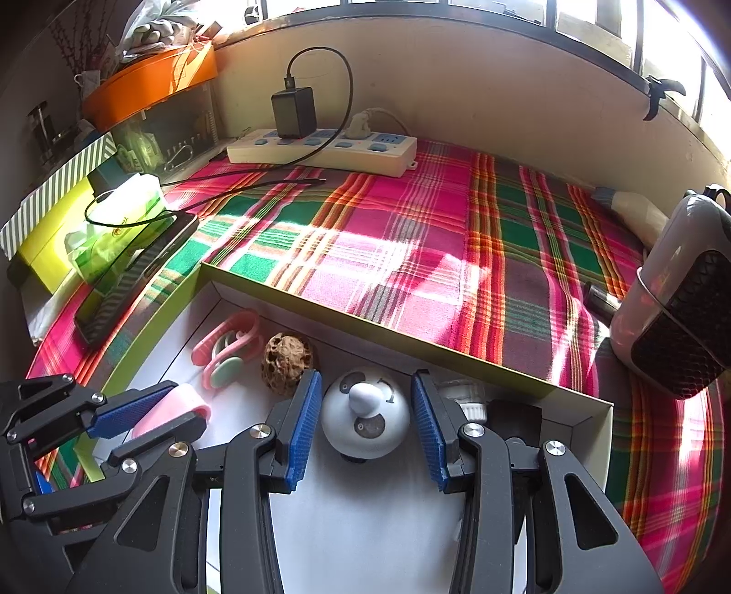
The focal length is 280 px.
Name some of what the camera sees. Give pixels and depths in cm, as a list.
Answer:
- brown bumpy walnut shell (287, 363): 11.9 cm

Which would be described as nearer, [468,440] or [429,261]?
[468,440]

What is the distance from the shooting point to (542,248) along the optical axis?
0.204m

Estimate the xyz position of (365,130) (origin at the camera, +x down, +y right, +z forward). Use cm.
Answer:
(-20.7, 0.3, 28.6)

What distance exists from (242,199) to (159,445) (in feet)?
0.804

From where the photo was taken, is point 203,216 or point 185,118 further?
point 185,118

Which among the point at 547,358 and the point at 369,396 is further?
the point at 547,358

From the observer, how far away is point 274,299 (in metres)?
0.139

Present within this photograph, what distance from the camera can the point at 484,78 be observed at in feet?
0.800

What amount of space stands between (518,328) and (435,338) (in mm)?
57

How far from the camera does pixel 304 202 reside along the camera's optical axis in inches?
9.59

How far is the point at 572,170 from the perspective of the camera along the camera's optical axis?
279 millimetres

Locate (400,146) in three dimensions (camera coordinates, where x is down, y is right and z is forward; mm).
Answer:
(-173, 40, 268)

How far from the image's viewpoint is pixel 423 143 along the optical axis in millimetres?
335

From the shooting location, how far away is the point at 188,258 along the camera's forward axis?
0.207 m

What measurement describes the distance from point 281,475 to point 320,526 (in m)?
0.061

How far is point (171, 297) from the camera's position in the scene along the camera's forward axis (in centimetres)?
13.5

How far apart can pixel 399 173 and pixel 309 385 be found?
24.2 centimetres
